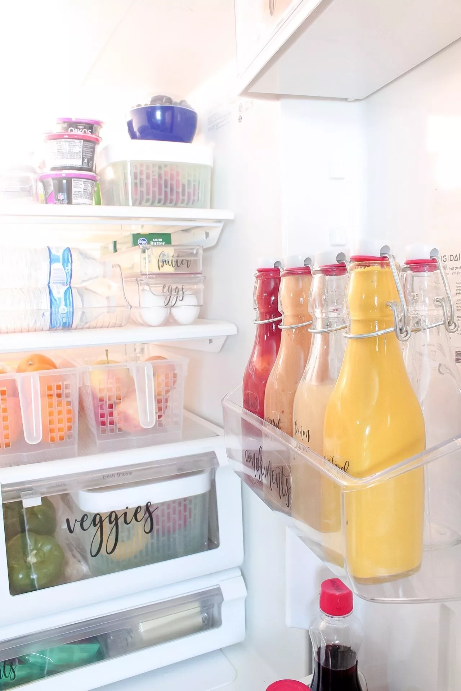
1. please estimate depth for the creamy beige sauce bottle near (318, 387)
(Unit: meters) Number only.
0.722
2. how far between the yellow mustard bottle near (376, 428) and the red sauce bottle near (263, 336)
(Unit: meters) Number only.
0.228
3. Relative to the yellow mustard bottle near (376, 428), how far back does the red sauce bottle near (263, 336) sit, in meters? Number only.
0.199
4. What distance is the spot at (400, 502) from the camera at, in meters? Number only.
0.642
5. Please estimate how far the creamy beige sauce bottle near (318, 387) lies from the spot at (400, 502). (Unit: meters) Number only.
0.130
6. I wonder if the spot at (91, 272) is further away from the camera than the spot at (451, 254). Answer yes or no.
Yes
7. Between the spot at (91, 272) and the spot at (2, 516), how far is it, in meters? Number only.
0.330
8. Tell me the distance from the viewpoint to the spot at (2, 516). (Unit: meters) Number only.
0.975
